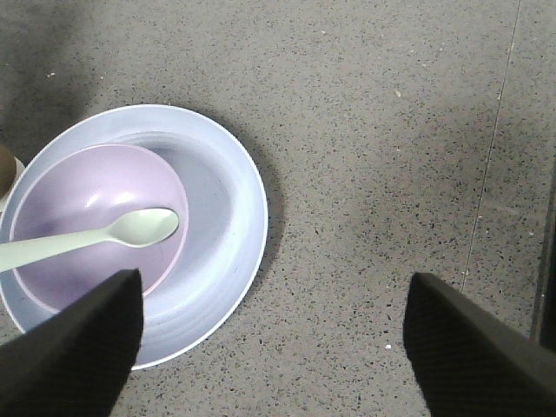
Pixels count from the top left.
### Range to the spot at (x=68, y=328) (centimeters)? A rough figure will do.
approx. 8 cm

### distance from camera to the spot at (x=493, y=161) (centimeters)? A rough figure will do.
approx. 39 cm

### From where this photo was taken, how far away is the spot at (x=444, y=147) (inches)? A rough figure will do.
approx. 15 in

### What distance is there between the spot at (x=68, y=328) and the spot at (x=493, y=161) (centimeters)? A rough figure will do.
approx. 38 cm

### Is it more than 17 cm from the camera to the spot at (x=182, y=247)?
yes

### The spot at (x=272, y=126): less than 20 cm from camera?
no

